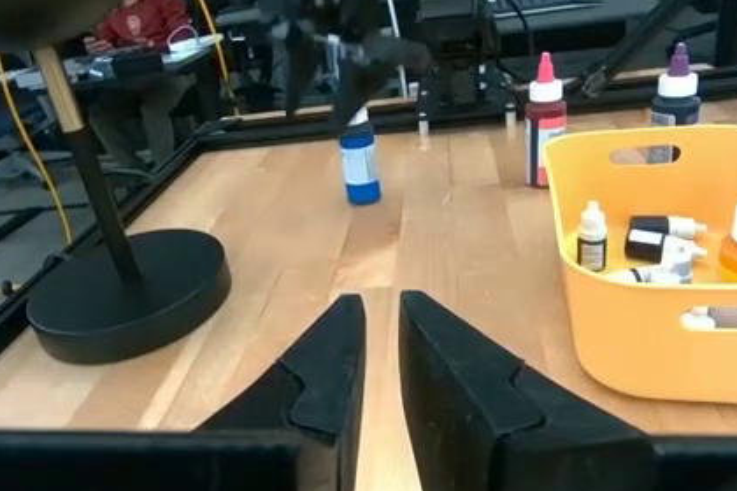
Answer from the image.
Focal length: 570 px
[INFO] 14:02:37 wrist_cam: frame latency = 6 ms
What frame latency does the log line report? The log line reports a frame latency of 6 ms.
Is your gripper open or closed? Slightly open
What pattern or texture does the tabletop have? The tabletop has a light wood grain with visible planks.
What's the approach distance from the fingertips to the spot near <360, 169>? Measured along the approach axis, the fingertips are short of the spot near <360, 169> by 41.5 cm.
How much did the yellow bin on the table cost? I can't tell what the bin cost from a photo.
